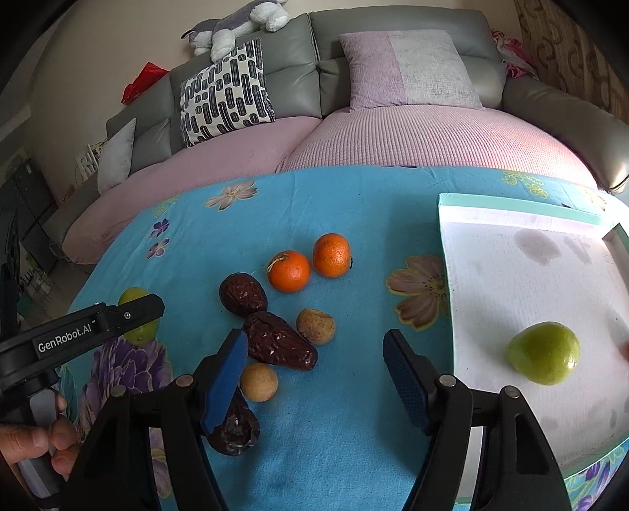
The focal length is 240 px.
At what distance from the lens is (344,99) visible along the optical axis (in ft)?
2.317

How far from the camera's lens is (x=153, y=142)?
93.7 cm

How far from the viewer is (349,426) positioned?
117 millimetres

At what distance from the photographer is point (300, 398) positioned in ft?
0.445

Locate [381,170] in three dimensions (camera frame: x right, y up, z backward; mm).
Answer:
(91, 132, -291)

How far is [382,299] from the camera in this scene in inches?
6.85

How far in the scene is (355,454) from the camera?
0.104 metres

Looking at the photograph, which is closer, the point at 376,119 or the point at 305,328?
the point at 305,328

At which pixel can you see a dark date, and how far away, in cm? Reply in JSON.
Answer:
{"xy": [279, 346], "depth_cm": 14.4}

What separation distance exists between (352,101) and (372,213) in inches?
21.34

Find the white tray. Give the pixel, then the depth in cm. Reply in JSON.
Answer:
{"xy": [511, 204], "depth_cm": 16.9}

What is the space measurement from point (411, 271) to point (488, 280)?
6.7cm

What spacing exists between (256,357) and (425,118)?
1.793 feet

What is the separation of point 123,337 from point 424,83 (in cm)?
83.0

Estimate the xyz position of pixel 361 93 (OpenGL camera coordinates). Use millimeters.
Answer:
(136, 506, -543)

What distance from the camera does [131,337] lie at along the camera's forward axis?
0.138 meters

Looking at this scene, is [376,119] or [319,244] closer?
[319,244]

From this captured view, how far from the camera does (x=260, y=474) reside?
103mm

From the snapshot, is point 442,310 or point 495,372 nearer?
point 495,372
